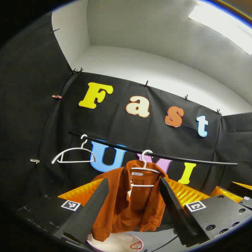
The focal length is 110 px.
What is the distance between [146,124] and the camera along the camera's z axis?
1014 millimetres

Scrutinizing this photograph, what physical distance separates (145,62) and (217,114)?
158.6 centimetres

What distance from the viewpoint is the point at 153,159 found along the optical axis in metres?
0.92

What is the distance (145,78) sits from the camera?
5.520 ft

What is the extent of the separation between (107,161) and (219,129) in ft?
4.27

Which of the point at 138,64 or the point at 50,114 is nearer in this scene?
the point at 50,114

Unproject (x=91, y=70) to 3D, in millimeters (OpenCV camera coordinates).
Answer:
(-641, -1125, 1704)

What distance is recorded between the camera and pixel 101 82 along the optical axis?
1113mm

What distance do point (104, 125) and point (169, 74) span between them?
5.160 feet

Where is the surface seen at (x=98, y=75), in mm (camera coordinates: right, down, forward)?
(-328, -656, 1150)

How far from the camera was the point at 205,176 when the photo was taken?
86.5cm

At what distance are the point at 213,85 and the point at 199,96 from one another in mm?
616

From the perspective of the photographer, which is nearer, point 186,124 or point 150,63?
point 186,124

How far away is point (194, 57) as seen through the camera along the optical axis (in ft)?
4.83

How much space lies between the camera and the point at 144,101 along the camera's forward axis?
1076mm

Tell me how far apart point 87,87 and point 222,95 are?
2.30m

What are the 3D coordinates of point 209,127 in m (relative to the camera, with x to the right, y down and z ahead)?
(0.934, 0.012, 0.999)

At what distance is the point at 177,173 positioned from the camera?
2.918 feet

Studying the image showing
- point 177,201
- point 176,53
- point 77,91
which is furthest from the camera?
point 176,53

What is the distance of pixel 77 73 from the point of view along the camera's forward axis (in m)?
1.14

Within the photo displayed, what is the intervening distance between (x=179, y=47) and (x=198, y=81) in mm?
833

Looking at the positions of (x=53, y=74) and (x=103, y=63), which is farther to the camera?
(x=103, y=63)

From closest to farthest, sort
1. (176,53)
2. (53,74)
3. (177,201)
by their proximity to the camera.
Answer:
(177,201) < (53,74) < (176,53)
